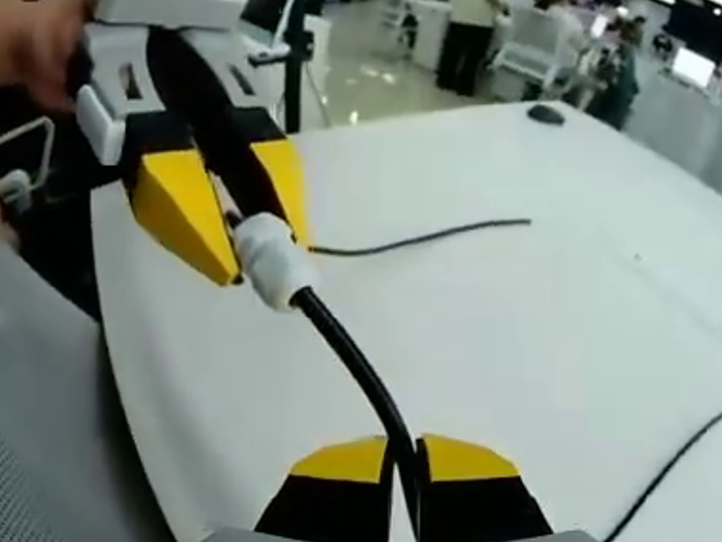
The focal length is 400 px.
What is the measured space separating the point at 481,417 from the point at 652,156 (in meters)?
0.932

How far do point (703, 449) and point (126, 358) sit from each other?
0.531 meters

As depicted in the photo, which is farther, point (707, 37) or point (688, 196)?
point (707, 37)

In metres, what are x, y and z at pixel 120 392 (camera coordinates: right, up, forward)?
(-0.196, -0.101, 0.275)

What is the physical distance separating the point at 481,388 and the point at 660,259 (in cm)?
38.6

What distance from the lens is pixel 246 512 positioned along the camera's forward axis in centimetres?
22.4

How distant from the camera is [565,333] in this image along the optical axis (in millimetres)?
360

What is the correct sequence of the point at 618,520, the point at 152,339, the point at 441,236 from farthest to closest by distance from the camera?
the point at 441,236, the point at 152,339, the point at 618,520

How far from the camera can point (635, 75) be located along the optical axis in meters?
1.908

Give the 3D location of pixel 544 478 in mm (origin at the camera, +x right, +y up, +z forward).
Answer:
(133, -158, 249)

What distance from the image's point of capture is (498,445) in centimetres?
27.2

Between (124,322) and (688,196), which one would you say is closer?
(124,322)

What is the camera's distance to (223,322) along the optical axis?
0.344m

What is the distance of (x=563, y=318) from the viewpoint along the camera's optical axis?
1.233 ft

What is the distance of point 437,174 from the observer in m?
0.583

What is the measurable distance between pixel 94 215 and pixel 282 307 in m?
0.463

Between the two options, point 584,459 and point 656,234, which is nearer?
point 584,459

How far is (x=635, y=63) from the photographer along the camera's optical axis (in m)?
1.915

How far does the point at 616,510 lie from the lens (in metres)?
0.221

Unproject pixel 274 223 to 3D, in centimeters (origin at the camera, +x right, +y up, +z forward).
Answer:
(-2.8, 1.5, 12.8)

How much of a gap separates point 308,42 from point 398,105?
2.453m

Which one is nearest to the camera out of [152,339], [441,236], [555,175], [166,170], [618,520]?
[166,170]

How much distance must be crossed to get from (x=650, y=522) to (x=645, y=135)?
1041 mm
